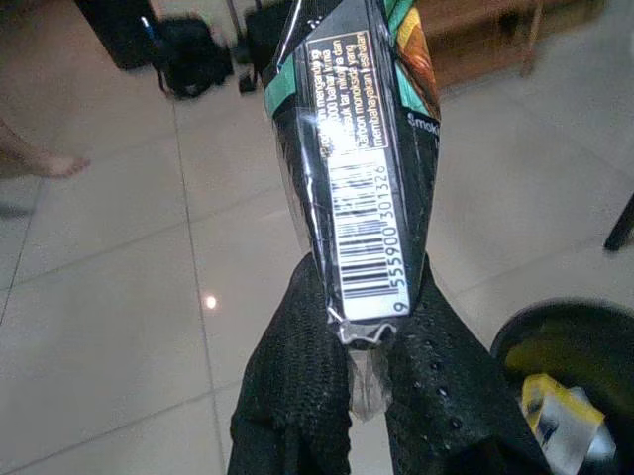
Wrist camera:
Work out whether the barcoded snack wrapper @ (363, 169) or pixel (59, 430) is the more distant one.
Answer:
pixel (59, 430)
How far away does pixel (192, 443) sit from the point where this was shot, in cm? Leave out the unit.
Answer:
77.6
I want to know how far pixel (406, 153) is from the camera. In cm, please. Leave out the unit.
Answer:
7.6
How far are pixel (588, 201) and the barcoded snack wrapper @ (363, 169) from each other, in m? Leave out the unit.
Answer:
1.099
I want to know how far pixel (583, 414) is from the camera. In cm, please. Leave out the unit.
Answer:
62.3
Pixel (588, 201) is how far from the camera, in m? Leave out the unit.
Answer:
0.964
